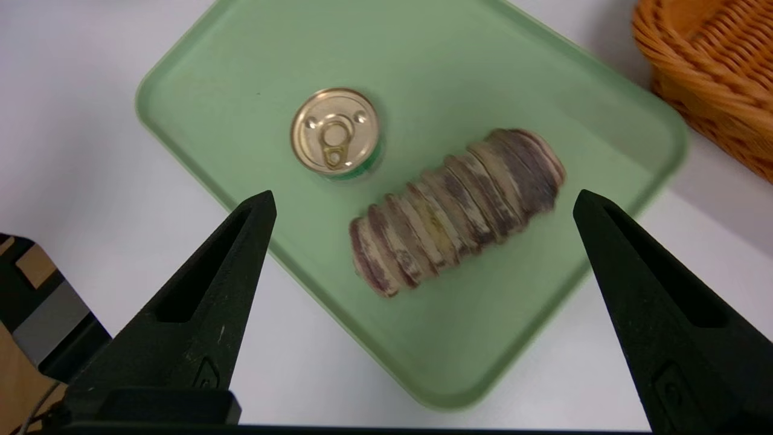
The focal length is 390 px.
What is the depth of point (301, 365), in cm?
28.8
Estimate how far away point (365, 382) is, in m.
0.279
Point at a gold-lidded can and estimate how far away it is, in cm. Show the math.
Position in the image: (334, 133)
Opposite edges: (334, 87), (336, 179)
Apparent size = √((336 − 334)² + (179 − 87)²) = 92 px
Physical size ≈ 6.8 cm
Distance = focal length × physical size ÷ apparent size = 390 × 6.8 ÷ 92 = 28.8 cm
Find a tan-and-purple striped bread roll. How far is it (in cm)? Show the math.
Position in the image: (473, 200)
Opposite edges: (357, 274), (552, 150)
Apparent size = √((552 − 357)² + (274 − 150)²) = 231 px
Physical size ≈ 15.2 cm
Distance = focal length × physical size ÷ apparent size = 390 × 15.2 ÷ 231 = 25.7 cm
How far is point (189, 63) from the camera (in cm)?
35.3
